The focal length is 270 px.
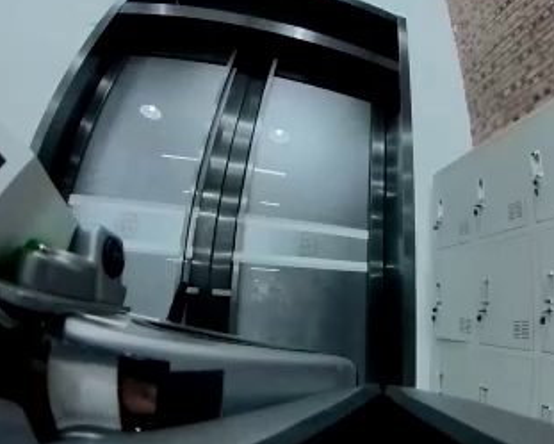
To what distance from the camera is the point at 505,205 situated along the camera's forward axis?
76.5cm

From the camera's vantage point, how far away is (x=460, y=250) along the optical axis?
986 mm

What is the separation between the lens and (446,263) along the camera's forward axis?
3.520 feet

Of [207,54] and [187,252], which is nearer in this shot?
[187,252]

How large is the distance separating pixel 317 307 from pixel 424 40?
215.1 cm

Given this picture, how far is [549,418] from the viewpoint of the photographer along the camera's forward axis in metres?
0.386

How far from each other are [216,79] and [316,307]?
4.523 ft

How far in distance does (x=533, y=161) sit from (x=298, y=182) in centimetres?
113.6

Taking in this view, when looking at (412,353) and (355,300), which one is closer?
(412,353)

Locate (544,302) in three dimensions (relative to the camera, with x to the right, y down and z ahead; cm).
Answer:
(80.0, 24.0, 52.3)

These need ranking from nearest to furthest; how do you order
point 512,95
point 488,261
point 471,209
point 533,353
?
point 533,353
point 488,261
point 471,209
point 512,95

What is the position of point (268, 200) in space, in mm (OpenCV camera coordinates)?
(-47, -110, 1466)

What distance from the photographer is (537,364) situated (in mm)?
492

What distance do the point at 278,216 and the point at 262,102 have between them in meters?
0.651

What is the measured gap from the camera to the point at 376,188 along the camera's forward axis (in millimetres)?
1516

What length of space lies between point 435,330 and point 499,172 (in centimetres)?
80.8

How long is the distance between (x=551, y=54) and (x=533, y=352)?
162.3 cm

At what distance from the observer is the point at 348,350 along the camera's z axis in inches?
49.36

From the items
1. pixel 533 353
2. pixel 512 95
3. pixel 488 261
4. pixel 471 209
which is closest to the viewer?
pixel 533 353

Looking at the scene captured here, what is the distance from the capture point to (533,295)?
570 millimetres

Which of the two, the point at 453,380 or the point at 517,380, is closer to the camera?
the point at 517,380

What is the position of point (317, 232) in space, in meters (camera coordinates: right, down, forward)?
(0.210, 0.054, 1.428)

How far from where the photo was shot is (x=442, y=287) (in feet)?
3.495
